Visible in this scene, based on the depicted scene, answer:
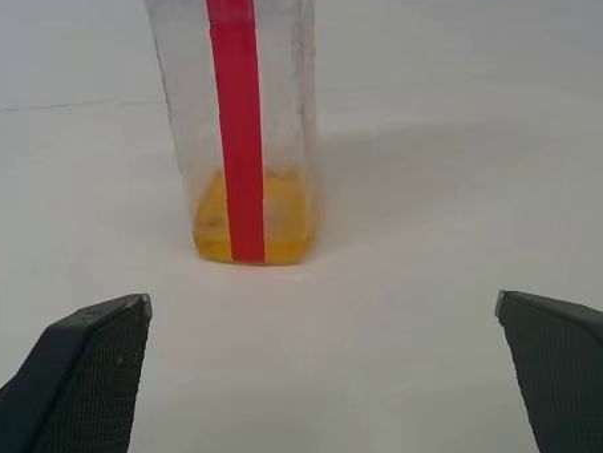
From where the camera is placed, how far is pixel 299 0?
15.2cm

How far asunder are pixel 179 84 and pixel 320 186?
8.2 cm

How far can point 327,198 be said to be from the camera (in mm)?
221

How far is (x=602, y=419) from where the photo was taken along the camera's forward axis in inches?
2.80

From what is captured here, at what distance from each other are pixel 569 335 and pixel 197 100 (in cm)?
12.5

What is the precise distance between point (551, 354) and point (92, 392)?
0.231 feet

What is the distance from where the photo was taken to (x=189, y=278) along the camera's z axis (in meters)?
0.186

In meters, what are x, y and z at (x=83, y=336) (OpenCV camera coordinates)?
(-0.031, 0.015, 0.072)

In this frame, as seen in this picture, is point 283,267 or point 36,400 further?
point 283,267

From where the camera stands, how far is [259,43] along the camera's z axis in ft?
0.509

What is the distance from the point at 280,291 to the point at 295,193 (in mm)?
34

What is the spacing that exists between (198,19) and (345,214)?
0.306ft

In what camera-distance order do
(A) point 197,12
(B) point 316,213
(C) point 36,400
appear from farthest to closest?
(B) point 316,213 > (A) point 197,12 > (C) point 36,400

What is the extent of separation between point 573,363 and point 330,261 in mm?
117

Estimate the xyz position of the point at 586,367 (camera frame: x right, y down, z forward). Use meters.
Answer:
(0.041, 0.020, 0.076)

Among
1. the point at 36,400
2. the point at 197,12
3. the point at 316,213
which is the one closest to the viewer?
the point at 36,400

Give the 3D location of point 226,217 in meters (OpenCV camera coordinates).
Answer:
(-0.026, -0.003, 0.183)

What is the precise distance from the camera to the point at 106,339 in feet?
0.255

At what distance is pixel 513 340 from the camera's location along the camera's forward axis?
98 mm

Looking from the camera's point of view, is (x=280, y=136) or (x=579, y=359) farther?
(x=280, y=136)

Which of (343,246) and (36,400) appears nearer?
(36,400)

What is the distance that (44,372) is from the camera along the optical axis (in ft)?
0.212

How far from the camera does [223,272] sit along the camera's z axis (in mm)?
188
